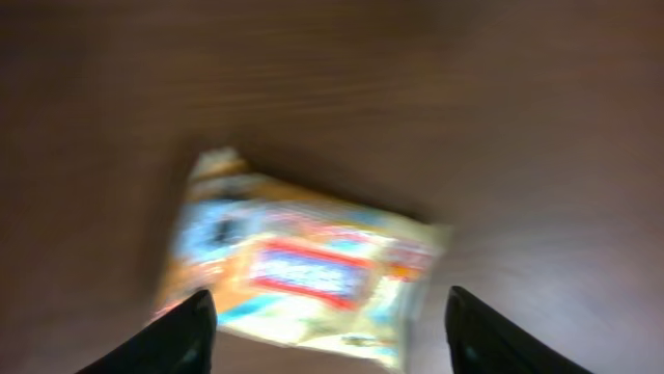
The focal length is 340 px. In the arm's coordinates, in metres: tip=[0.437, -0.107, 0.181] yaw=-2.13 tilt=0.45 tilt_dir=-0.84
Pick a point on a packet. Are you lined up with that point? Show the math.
Packet: at (309, 263)
Going straight down, the gripper lands at: (304, 227)
Offset right in the picture ≈ 0.004 m
Offset up in the picture ≈ -0.028 m
Picture right, in the arm's axes = (cos(yaw), sin(yaw)) = (cos(-2.13), sin(-2.13)) = (-0.531, -0.848)
Picture up, in the arm's axes = (-sin(yaw), cos(yaw)) = (0.848, -0.531)
Move = offset right × picture right + offset up × picture up = 0.004 × (-0.531, -0.848) + (-0.028) × (0.848, -0.531) = (-0.026, 0.011) m
Target = tip + move = (0.437, -0.107) + (-0.026, 0.011) = (0.411, -0.096) m
Length of the move = √((-0.026)² + 0.011²) = 0.028 m
Lined up (within 0.02 m)? 0.028 ≥ 0.02, so no
